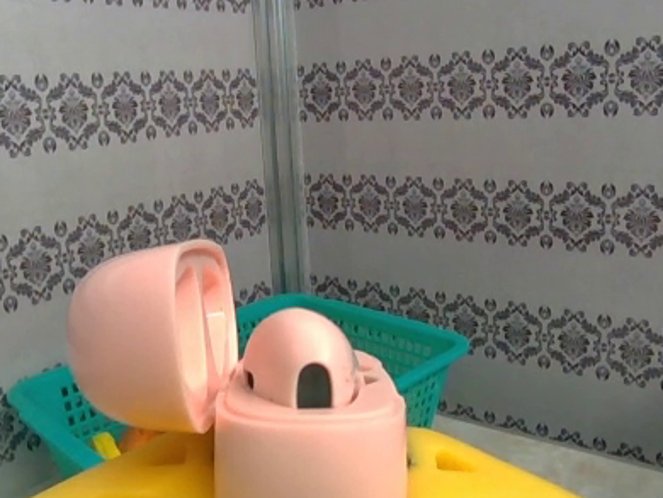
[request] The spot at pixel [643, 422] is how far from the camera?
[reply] 26.7 inches
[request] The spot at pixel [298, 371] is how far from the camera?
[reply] 2.6 inches
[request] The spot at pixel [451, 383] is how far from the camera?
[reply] 31.3 inches
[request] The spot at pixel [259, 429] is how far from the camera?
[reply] 2.5 inches
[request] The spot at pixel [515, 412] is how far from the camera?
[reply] 29.8 inches
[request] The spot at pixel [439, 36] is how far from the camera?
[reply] 27.7 inches
